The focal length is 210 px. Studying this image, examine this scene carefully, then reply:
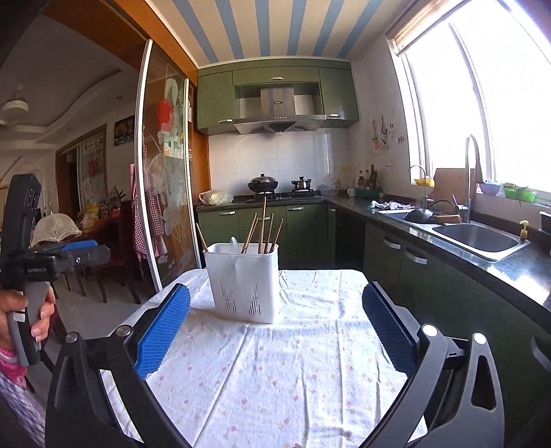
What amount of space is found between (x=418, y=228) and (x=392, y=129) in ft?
4.152

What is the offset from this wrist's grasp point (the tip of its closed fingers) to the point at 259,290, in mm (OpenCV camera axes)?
(-27, 83, 263)

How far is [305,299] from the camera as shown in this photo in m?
0.497

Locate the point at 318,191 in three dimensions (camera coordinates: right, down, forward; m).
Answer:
(0.538, -0.430, 2.488)

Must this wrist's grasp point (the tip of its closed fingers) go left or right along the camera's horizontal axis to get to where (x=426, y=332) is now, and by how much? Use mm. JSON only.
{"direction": "right", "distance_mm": 60}

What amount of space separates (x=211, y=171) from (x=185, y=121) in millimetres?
818

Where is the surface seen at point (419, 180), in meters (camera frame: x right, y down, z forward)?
(1.079, -0.351, 1.270)

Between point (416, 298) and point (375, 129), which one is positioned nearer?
point (416, 298)

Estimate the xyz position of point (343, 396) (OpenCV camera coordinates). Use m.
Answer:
(0.099, 0.237, 0.216)

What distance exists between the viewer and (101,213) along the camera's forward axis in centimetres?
186.6

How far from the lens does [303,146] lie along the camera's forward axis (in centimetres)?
244.4

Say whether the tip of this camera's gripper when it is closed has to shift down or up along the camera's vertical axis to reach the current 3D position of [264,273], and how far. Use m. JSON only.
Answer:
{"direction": "down", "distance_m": 0.046}

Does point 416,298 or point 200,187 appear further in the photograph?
point 200,187

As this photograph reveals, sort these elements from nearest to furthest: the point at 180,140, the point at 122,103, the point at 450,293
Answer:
the point at 450,293, the point at 180,140, the point at 122,103

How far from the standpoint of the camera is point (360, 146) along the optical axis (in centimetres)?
213.4

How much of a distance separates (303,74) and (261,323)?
239.8 centimetres

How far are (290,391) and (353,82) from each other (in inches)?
104.32

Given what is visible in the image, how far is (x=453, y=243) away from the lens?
500 mm

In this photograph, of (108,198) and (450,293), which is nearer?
(450,293)

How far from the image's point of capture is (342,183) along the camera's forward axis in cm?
247.1

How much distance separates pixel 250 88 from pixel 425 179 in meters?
1.978

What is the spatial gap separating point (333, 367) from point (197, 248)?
1.970m

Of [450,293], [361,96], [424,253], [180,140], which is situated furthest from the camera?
[361,96]

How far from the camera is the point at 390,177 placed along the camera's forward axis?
169.2 cm

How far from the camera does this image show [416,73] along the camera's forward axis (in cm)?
108.6

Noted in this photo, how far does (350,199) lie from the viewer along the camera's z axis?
1.849m

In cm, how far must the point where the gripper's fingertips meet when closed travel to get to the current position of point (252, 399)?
23.2
